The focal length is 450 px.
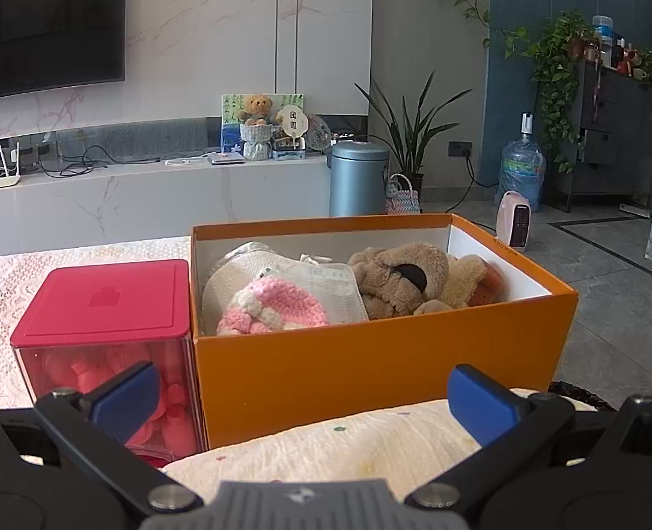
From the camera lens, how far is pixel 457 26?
2.144 meters

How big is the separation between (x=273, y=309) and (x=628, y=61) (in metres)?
3.466

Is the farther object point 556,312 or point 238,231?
point 238,231

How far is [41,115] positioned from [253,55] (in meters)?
1.004

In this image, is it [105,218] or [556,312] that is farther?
[105,218]

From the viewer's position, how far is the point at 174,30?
1696 millimetres

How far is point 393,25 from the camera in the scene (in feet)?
6.712

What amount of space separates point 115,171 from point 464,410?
73.16 inches

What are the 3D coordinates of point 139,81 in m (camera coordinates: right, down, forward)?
(-0.815, -0.805, 1.735)

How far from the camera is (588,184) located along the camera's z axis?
2.528 m

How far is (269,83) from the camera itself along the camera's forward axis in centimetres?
194.8

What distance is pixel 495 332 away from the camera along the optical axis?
0.294 m

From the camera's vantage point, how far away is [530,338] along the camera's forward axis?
30.8cm

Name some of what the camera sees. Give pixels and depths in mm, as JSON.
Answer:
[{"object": "brown plush bear", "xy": [408, 279], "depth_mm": 375}, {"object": "orange box", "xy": [374, 364], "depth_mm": 275}, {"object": "pink knitted hat", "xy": [270, 312], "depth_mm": 306}]

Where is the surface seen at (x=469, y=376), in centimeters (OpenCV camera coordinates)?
(3.8, 2.9, 11.2)

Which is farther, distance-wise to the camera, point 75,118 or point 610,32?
point 610,32

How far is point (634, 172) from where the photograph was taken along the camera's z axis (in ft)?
8.801

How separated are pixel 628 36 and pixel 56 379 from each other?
155.76 inches
